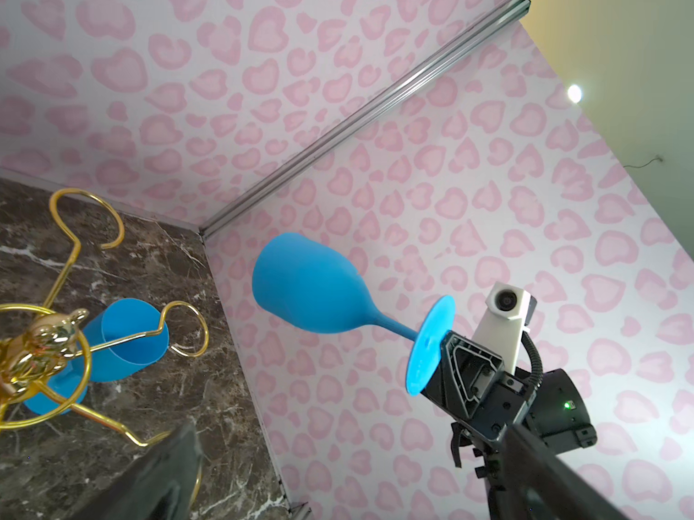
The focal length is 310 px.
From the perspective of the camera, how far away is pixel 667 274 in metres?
0.579

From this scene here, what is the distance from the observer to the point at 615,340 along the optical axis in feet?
1.941

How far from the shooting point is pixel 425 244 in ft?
2.389

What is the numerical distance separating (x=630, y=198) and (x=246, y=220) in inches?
35.36

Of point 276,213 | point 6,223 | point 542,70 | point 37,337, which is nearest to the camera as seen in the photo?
point 37,337

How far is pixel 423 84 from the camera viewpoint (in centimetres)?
75.6

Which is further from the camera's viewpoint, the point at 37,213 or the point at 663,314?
the point at 663,314

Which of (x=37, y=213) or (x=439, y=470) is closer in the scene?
(x=37, y=213)

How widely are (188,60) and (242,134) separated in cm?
18.5

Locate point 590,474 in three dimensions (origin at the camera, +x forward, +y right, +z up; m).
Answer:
(0.580, 0.464, -0.384)

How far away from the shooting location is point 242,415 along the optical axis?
0.686m

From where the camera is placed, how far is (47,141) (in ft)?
1.667

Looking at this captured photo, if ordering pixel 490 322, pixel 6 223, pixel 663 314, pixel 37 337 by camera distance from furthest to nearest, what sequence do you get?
pixel 663 314 > pixel 6 223 > pixel 490 322 > pixel 37 337

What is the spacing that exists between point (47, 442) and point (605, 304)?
923 millimetres

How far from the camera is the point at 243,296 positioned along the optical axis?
87.2 cm

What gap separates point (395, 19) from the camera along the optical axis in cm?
61.3

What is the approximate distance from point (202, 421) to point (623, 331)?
0.830 metres

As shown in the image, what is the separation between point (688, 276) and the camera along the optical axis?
0.570m

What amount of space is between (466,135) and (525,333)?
0.525m

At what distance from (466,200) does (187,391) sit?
2.286ft

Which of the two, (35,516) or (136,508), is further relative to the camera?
(35,516)

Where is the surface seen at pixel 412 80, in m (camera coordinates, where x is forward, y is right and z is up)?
(0.748, 0.157, 0.404)

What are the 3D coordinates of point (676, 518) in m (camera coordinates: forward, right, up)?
(0.534, 0.581, -0.426)
